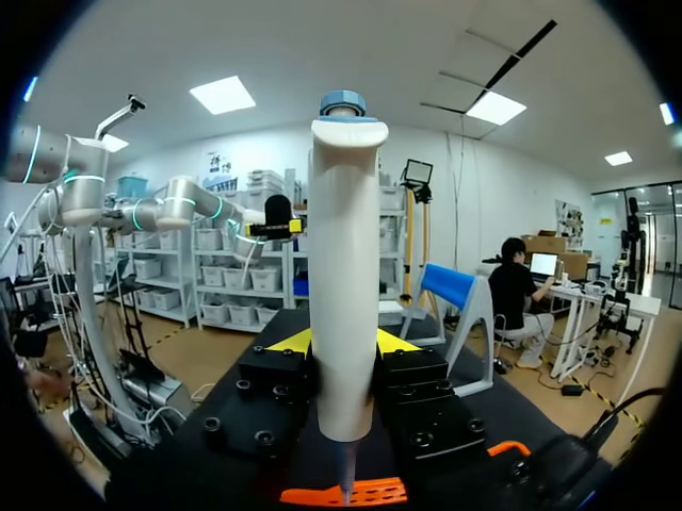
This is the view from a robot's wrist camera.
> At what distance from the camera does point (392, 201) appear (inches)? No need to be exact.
Roughly 85 inches.
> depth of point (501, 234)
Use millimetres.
Approximately 2736 millimetres.
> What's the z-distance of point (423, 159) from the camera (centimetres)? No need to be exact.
It's roughly 268 centimetres from the lens.
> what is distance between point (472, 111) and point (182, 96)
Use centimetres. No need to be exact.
Roughly 329 centimetres in a straight line.
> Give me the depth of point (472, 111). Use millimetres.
It's 1964 millimetres away.
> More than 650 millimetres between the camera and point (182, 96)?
Yes
